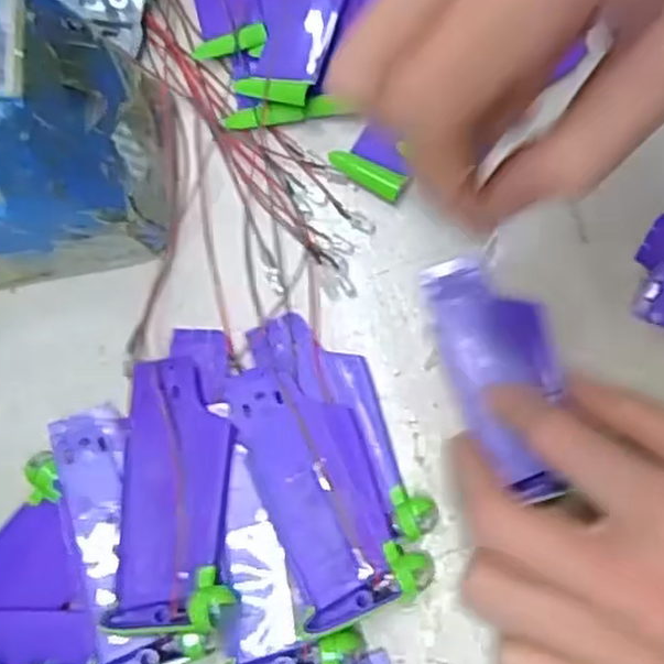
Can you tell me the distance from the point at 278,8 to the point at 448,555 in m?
0.224

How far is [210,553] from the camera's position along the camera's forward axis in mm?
259

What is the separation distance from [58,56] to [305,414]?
0.458 ft

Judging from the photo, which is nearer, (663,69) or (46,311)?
(663,69)

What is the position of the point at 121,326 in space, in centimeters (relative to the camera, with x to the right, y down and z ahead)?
(-7.8, -0.3, 30.5)

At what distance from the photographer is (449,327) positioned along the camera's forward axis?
28.1cm

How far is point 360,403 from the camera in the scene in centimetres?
27.6

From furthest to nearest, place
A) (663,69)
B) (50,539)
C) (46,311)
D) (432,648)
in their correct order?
(46,311) > (50,539) > (432,648) > (663,69)

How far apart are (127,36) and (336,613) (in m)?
0.239

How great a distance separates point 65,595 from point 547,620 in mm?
160

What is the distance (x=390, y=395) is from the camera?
28.0 cm

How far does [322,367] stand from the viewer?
281 mm

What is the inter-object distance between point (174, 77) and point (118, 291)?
0.091 meters

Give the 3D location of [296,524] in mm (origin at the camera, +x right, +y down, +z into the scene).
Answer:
(-10, 63, 262)

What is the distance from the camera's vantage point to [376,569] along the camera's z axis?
0.256 metres

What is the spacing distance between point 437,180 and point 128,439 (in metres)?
0.168

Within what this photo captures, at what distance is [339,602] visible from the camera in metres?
0.253

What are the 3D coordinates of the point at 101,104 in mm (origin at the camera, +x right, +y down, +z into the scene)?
(-76, -77, 267)

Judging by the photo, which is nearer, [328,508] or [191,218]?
[328,508]

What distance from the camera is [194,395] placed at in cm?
28.3

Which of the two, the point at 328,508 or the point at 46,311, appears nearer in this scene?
the point at 328,508

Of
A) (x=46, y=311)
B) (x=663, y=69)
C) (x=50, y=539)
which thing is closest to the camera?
(x=663, y=69)

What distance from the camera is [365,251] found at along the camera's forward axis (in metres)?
0.293
